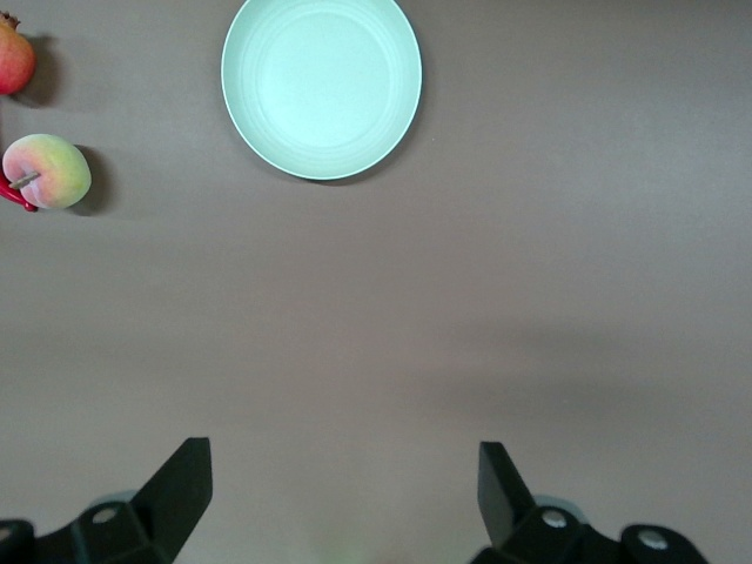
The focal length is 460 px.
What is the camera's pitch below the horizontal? ~81 deg.
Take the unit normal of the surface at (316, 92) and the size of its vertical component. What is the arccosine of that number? ~1 deg.
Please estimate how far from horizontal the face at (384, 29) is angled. ~22 deg.
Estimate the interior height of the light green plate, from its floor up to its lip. ~1.7 cm.
